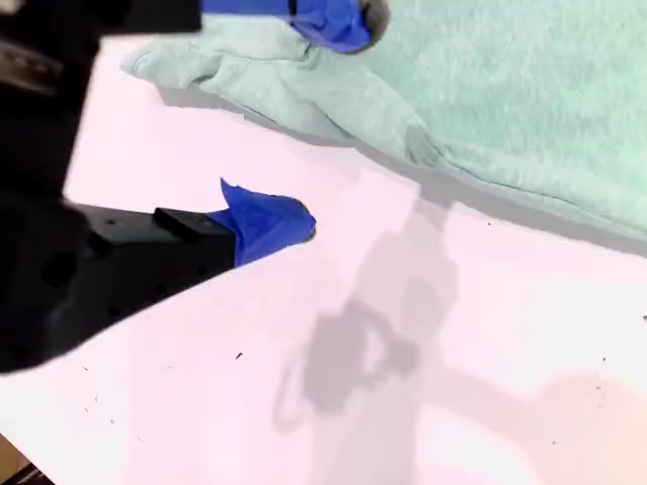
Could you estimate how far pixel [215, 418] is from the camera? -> 8.1 inches
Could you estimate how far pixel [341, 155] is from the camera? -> 6.8 inches
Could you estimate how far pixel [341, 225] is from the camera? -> 6.7 inches
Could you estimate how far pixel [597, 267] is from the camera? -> 4.8 inches
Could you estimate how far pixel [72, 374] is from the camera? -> 11.2 inches
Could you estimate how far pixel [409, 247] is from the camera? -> 6.1 inches
